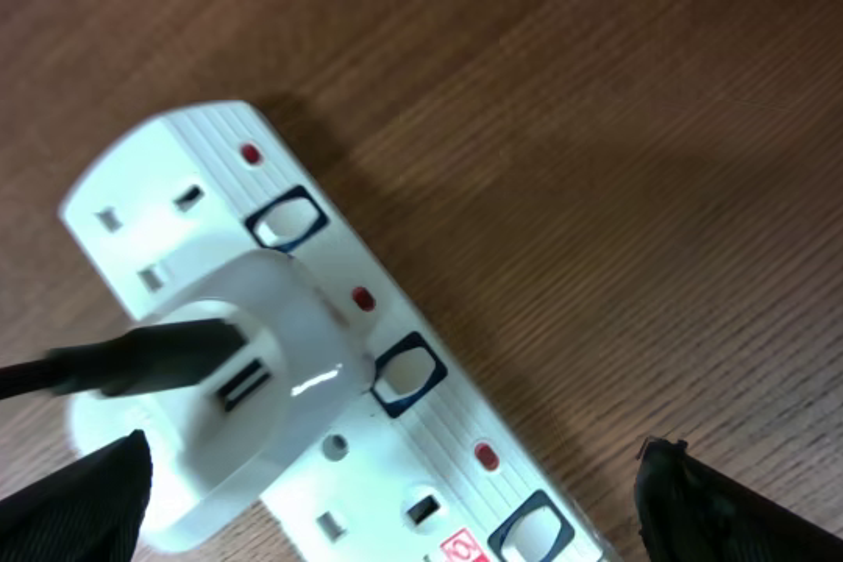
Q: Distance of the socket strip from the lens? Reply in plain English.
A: The socket strip sits 0.133 m from the camera.
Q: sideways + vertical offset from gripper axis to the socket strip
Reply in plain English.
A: The gripper is lined up with the socket strip once it moves 0.006 m to the right and 0.033 m down.
